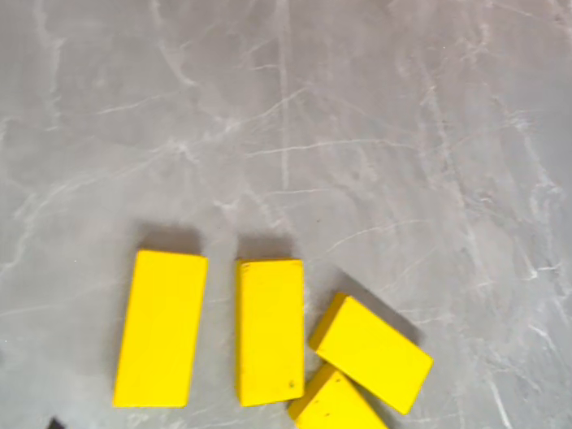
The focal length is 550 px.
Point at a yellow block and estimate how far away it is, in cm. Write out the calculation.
Pixel: (168, 276)
Opposite edges: (124, 326), (196, 336)
Size in the image = sqrt((196 - 124)**2 + (336 - 326)**2) = 73 px
Physical size ~ 2.9 cm
Depth = focal length * physical size / size in the image = 550 * 2.9 / 73 = 21.8 cm
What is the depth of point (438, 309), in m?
0.305
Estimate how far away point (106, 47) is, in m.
0.244
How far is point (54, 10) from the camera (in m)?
0.237
